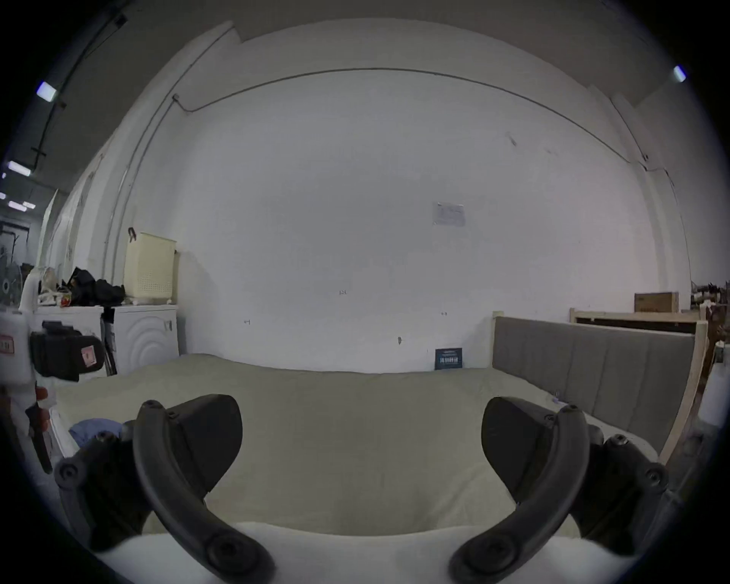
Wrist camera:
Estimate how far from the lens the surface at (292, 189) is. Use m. Close to 1.297 m.
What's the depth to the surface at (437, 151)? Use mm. I'd say 1297 mm.
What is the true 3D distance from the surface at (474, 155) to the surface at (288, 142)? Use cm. That's roughly 140.6 cm.
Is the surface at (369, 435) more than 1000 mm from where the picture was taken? No
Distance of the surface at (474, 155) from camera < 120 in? Yes
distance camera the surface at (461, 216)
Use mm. The surface at (461, 216) sits about 1274 mm away.
